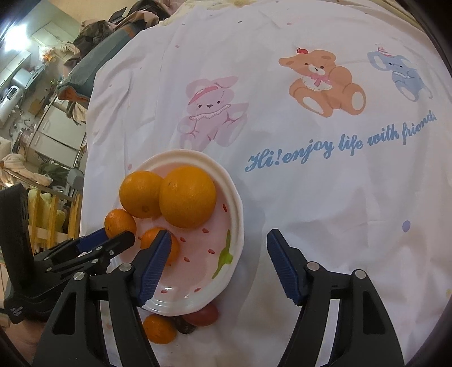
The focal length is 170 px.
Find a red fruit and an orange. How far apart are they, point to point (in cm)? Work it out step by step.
Red fruit: at (206, 316), depth ≈ 13.7 cm
Orange: at (187, 191), depth ≈ 15.7 cm
Offset across the image ≈ 12.4 cm
Depth offset = 15.7 − 13.7 = 2.0 cm
Total distance = √(offset across the image² + depth offset²) = √(12.4² + 2.0²) = 12.6 cm
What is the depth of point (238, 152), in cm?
18.9
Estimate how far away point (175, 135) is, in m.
0.241
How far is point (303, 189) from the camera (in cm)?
14.4
